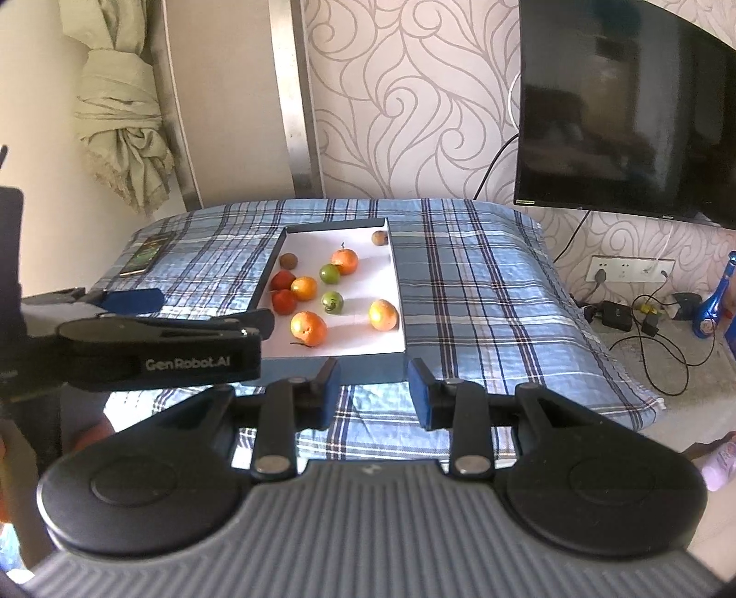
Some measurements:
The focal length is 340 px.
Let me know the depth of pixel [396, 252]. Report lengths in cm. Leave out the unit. 52.5
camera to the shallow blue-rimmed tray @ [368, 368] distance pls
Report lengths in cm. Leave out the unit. 30.7
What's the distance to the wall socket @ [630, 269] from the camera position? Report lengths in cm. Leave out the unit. 81.0
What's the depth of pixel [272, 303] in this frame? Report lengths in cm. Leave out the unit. 40.9
